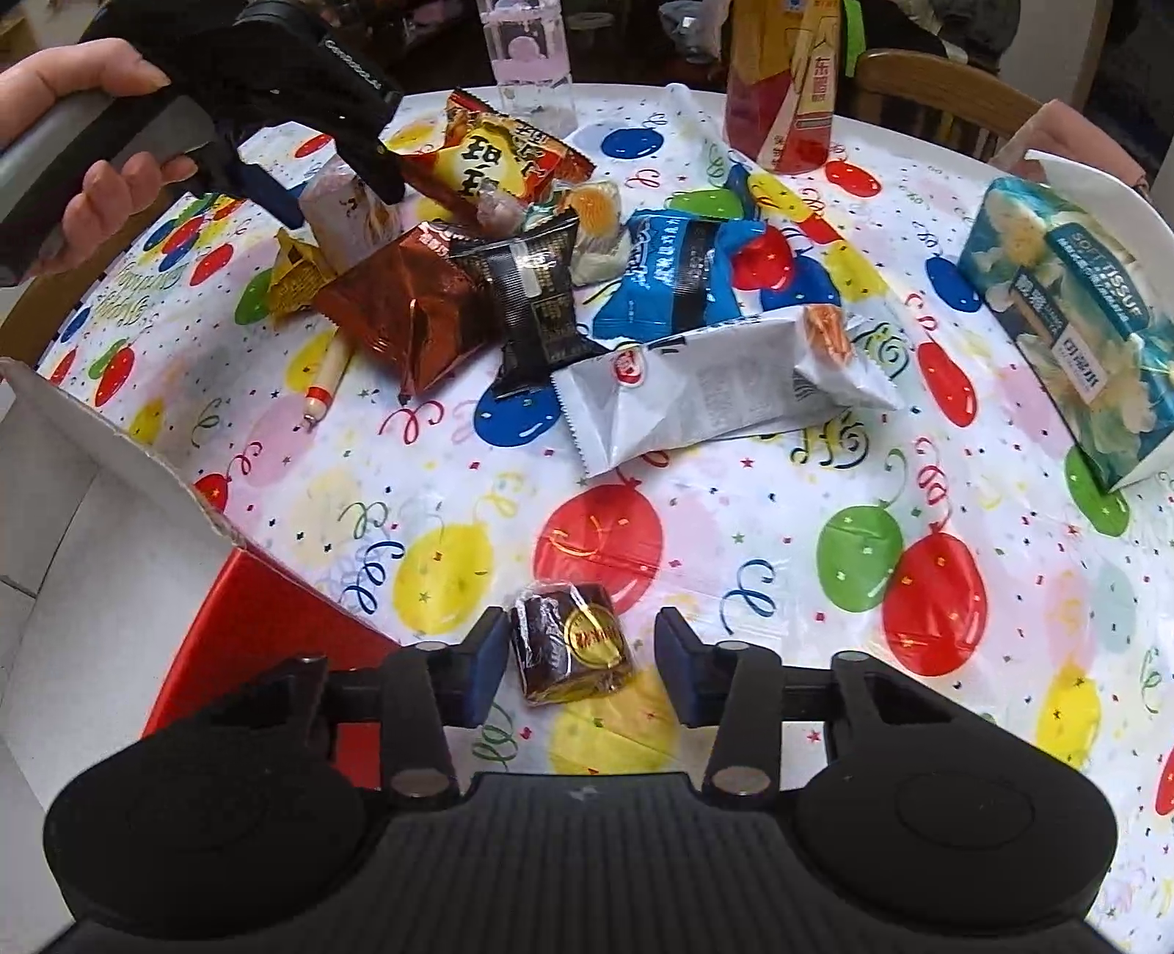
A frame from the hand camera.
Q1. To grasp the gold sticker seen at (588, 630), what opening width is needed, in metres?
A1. I'd put it at 0.016m.

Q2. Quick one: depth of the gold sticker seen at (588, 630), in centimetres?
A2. It's roughly 15.6cm from the lens.

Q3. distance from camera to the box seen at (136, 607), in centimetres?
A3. Around 20.2cm.

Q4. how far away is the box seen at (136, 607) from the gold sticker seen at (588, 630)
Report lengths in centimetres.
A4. I get 22.9cm.

